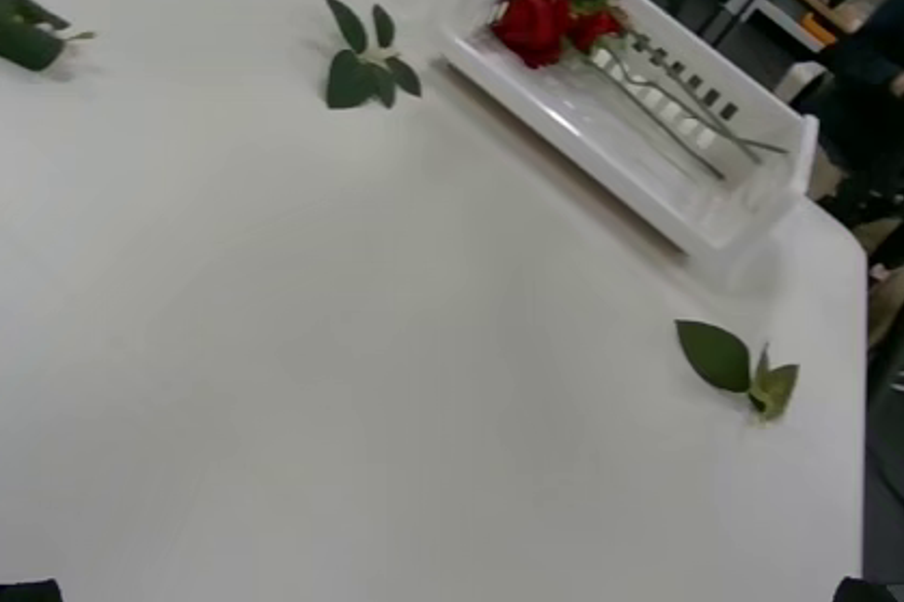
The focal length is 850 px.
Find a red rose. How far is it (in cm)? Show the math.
Pixel: (536, 26)
Opposite edges: (502, 16), (564, 35)
Apparent size = sqrt((564 - 502)^2 + (35 - 16)^2) = 65 px
True size ≈ 6.9 cm
Depth = focal length * true size / apparent size = 850 * 6.9 / 65 = 90.2 cm
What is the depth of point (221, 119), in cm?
58.1
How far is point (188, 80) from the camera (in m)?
0.60
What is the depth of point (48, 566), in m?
0.32
